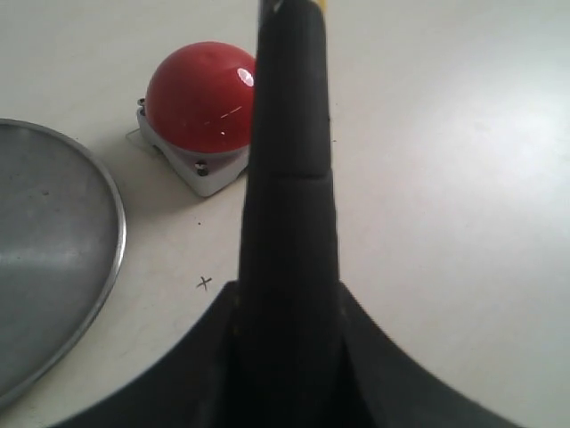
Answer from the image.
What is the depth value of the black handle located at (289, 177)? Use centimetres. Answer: I'd say 8.6cm.
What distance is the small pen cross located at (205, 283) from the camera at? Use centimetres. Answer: The camera is 27.0cm from the small pen cross located at (205, 283).
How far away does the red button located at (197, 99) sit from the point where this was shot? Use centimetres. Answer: I'd estimate 27.4cm.
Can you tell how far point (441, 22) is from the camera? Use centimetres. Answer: It's roughly 46.6cm from the lens.
